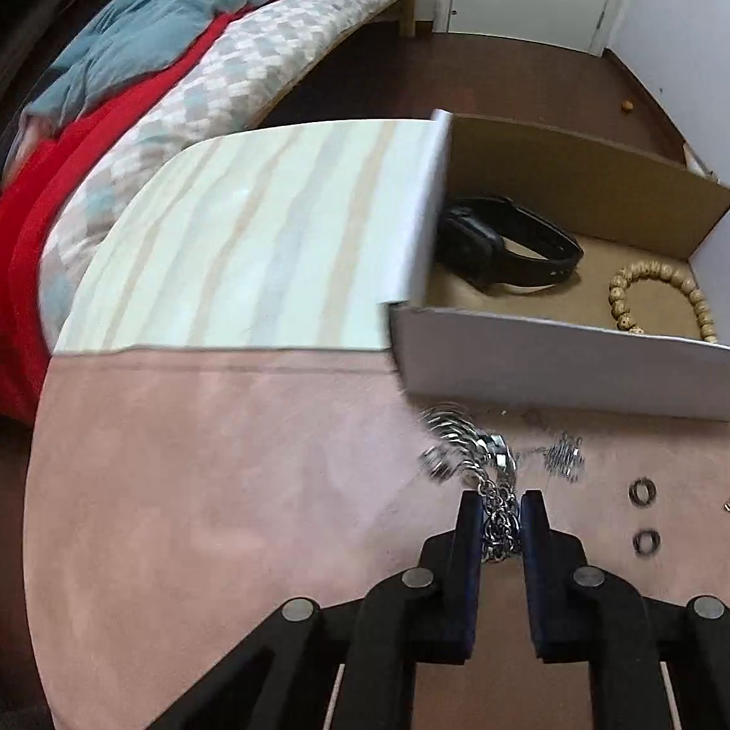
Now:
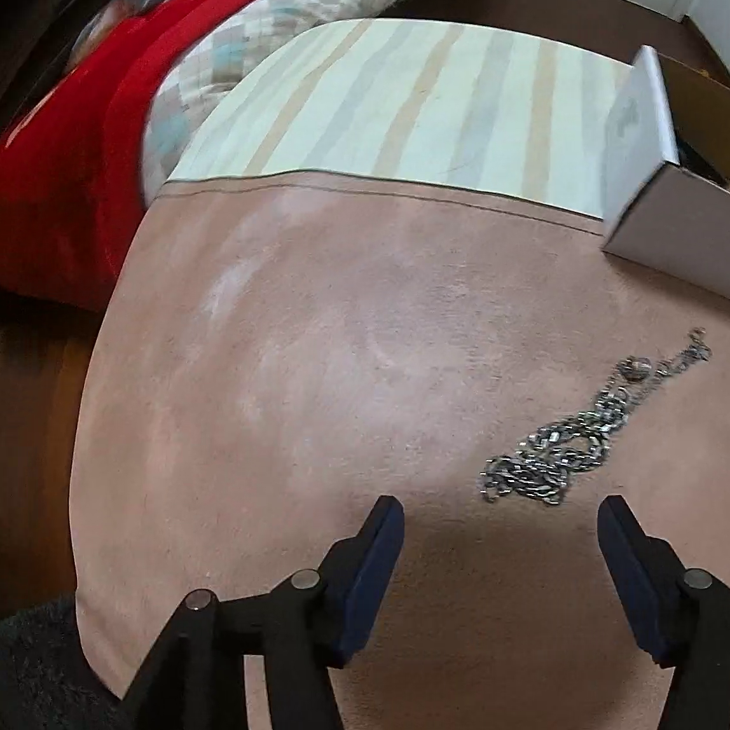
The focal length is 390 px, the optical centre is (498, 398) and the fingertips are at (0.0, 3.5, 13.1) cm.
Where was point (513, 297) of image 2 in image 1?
[308, 468]
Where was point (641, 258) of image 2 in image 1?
[448, 393]
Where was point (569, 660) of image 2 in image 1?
out of view
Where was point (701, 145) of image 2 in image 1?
[548, 212]
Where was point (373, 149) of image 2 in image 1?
[189, 311]
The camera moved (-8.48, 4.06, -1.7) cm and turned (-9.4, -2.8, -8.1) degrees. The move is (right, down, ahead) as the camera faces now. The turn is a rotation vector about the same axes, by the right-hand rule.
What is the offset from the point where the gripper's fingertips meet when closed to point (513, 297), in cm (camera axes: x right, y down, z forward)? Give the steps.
Match in image 1: (308, 468)
Lens distortion: too large to triangulate
Depth by eye: about 17.3 cm
Right of the camera = (x - centre x) * depth / focal length = (513 - 498) * 17.3 / 390 = 0.7 cm
Down from the camera = (y - centre y) * depth / focal length = (297 - 398) * 17.3 / 390 = -4.5 cm
From the fingertips = (right, down, depth) - fingertips = (0.7, -4.5, 17.3) - (0.0, 3.5, 13.1) = (0.7, -8.0, 4.2) cm
Between the fingers? no
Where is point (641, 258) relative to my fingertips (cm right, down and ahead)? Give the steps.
Match in image 1: (448, 393)
Lens distortion: too large to triangulate
Depth by eye: about 18.4 cm
Right of the camera: about 7.4 cm
Down from the camera: about -7.3 cm
From the fingertips = (right, down, depth) - fingertips = (7.4, -7.3, 18.4) - (0.0, 3.5, 13.1) = (7.4, -10.8, 5.3) cm
Between the fingers? no
